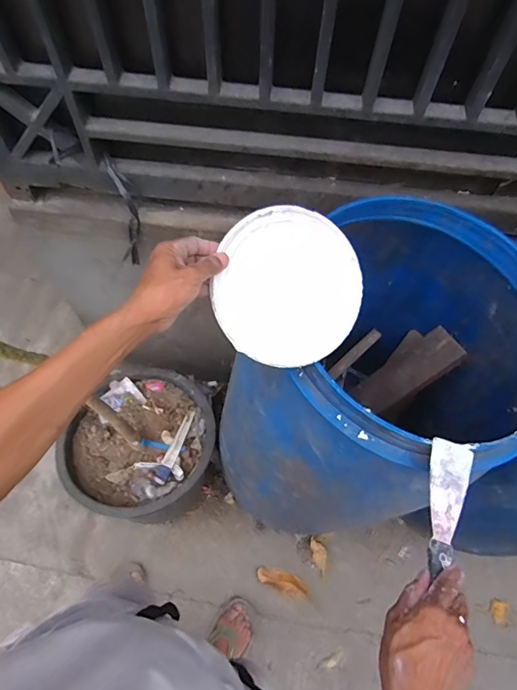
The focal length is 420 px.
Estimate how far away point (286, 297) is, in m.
0.47
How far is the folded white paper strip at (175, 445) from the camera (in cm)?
114.6
